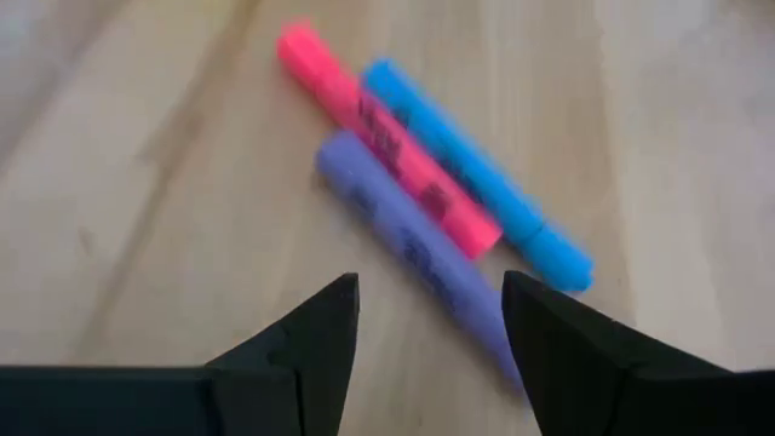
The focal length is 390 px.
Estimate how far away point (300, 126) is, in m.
0.162
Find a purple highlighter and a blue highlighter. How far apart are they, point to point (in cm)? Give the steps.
Purple highlighter: pixel (412, 253), depth ≈ 13.3 cm
Blue highlighter: pixel (477, 176), depth ≈ 15.2 cm
Gap across the image ≈ 3.9 cm
Depth gap = 15.2 - 13.3 = 1.9 cm
Distance = √(gap across the image² + depth gap²) = √(3.9² + 1.9²) = 4.3 cm
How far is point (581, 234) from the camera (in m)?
0.176
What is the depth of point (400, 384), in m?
0.128
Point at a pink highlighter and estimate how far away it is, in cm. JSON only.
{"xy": [388, 138], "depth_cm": 14.7}
